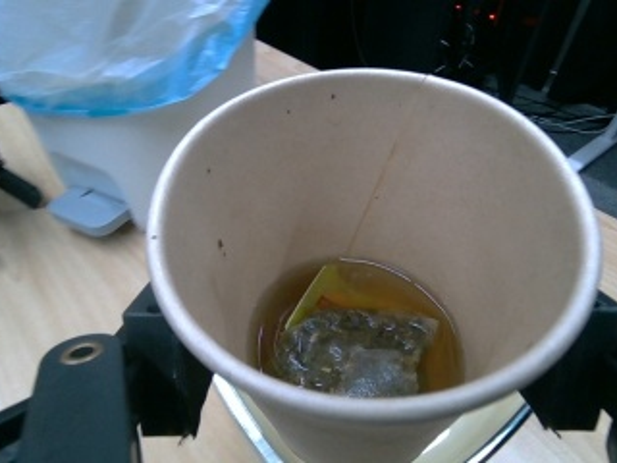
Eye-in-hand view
Point x=81, y=147 farther than point x=332, y=163 by? Answer in a sentence. How much farther point x=81, y=147 is than point x=332, y=163 from the camera: 0.221 metres.
Point x=107, y=253 farther than point x=157, y=128 by? Answer in a sentence. How much farther point x=107, y=253 is than point x=157, y=128 from the camera: 0.064 metres.
Point x=321, y=26 farther than point x=101, y=87 by? Answer in a sentence. How much farther point x=321, y=26 is than point x=101, y=87 from the camera: 1.424 metres.
How far is point x=589, y=180 from me, looking through this camera? Answer in a sentence. The camera sees point x=589, y=180 at a depth of 1.590 metres.
